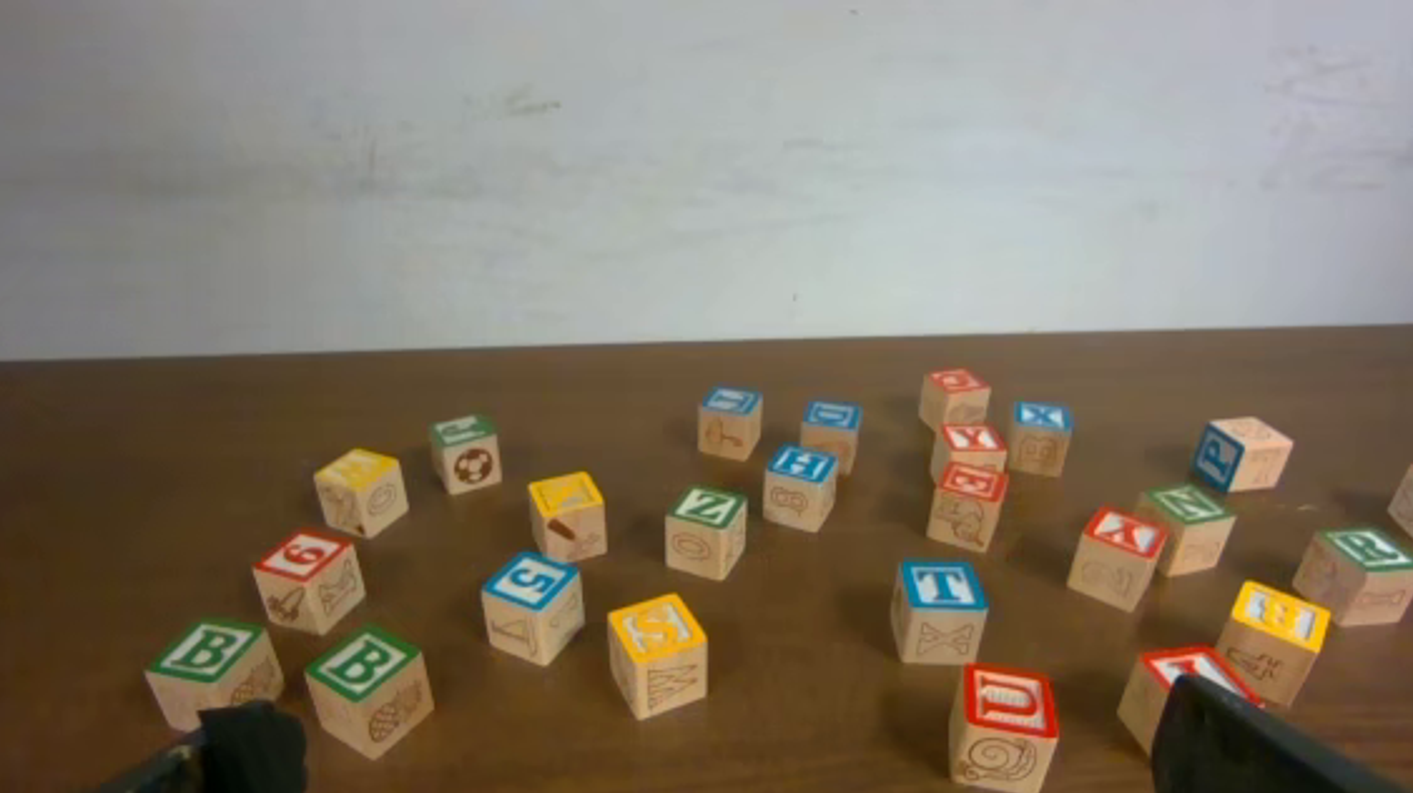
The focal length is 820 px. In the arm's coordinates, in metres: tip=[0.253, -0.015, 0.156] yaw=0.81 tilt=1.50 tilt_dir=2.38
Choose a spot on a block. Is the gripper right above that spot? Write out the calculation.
Block: at (214, 673)
Going straight down, the gripper lands: below the picture
Gap right in the picture ~ -0.173 m
Gap up in the picture ~ 0.145 m
Picture right, in the arm's axes = (cos(yaw), sin(yaw)) = (cos(0.81), sin(0.81)) = (0.689, 0.724)
Picture up, in the arm's axes = (-sin(yaw), cos(yaw)) = (-0.724, 0.689)
Move = gap right * picture right + gap up * picture up = -0.173 * (0.689, 0.724) + 0.145 * (-0.724, 0.689) = (-0.224, -0.025) m
Goal = tip + move = (0.253, -0.015) + (-0.224, -0.025) = (0.029, -0.040) m
Distance to move = sqrt((-0.224)**2 + (-0.025)**2) = 0.225 m
Lined up (within 0.02 m)? 0.225 >= 0.02, so no
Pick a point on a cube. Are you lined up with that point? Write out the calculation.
Cube: at (365, 678)
Going straight down, the gripper lands: below the picture
Gap right in the picture ~ -0.118 m
Gap up in the picture ~ 0.144 m
Picture right, in the arm's axes = (cos(yaw), sin(yaw)) = (cos(0.81), sin(0.81)) = (0.689, 0.724)
Picture up, in the arm's axes = (-sin(yaw), cos(yaw)) = (-0.724, 0.689)
Move = gap right * picture right + gap up * picture up = -0.118 * (0.689, 0.724) + 0.144 * (-0.724, 0.689) = (-0.186, 0.014) m
Goal = tip + move = (0.253, -0.015) + (-0.186, 0.014) = (0.067, -0.001) m
Distance to move = sqrt((-0.186)**2 + 0.014**2) = 0.187 m
Lined up (within 0.02 m)? 0.187 >= 0.02, so no
